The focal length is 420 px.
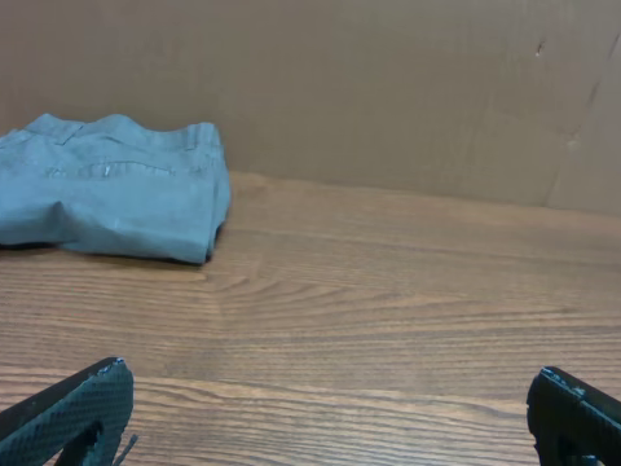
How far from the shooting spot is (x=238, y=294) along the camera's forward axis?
0.38 meters

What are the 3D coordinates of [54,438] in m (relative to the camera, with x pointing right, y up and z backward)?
(-0.043, -0.034, -0.072)

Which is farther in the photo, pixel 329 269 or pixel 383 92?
pixel 383 92

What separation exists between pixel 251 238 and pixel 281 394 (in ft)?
0.67

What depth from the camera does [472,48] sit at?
20.29 inches

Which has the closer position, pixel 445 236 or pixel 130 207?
pixel 130 207

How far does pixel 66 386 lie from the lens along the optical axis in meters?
0.08

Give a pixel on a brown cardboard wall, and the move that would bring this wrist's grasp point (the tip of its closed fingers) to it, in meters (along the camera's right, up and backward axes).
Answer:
(436, 91), offset (0.162, 0.221, -0.449)

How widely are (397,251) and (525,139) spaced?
280 millimetres

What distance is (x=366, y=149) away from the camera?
23.16 inches

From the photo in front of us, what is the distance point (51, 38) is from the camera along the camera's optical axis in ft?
1.71

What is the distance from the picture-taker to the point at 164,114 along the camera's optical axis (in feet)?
1.86

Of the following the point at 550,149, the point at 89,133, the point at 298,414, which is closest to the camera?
the point at 298,414

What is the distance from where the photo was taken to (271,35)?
0.51m

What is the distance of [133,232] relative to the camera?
38.1cm

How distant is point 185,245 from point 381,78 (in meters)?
0.33

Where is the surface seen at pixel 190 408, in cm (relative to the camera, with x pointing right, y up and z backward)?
(-7.7, -11.4, -27.5)

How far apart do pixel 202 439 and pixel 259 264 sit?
18.8cm
